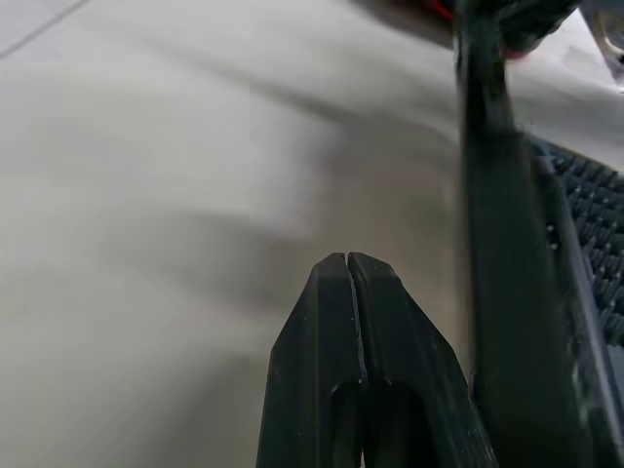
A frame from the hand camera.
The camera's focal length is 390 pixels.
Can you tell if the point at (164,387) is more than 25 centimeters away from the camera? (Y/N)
N
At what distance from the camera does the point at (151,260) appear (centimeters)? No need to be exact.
13
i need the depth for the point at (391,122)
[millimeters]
207
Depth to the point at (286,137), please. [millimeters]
177
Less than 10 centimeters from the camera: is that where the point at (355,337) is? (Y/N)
Y
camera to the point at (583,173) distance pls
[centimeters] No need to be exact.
20
